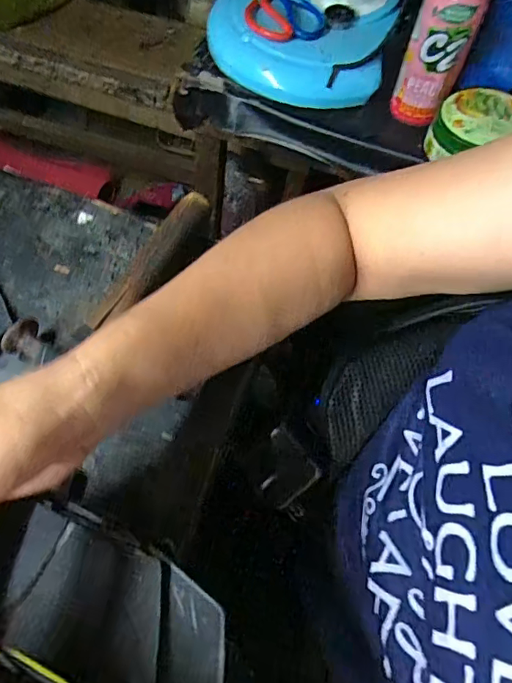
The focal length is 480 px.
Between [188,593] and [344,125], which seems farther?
[344,125]

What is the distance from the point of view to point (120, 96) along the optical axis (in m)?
0.913

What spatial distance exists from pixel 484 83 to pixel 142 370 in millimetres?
536

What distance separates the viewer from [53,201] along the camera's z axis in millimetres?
406

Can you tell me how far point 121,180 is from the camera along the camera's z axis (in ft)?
4.282

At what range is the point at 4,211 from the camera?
398 millimetres

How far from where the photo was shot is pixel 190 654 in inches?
9.90

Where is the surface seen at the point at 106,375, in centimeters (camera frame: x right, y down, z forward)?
(-7.0, 1.5, 22.5)

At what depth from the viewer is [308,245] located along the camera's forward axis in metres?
0.288

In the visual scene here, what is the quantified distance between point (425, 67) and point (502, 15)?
82 mm

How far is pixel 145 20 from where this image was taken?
936 millimetres

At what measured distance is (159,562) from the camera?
0.847 feet

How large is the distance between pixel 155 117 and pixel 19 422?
0.884 meters

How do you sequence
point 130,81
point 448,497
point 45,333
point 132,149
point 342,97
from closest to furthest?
point 448,497
point 45,333
point 342,97
point 130,81
point 132,149

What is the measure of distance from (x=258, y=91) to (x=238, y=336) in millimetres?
451

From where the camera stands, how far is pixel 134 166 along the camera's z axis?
1207mm

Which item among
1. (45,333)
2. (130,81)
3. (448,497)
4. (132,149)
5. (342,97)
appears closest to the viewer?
(448,497)

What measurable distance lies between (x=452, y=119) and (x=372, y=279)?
317mm

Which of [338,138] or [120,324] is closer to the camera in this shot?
[120,324]

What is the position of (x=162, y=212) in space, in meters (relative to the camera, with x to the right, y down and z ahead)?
(-0.223, -0.309, 1.107)

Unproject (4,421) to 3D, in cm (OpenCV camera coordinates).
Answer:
(-10.4, 3.2, 19.8)

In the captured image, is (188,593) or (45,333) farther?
(45,333)

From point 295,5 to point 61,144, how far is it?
0.845 metres
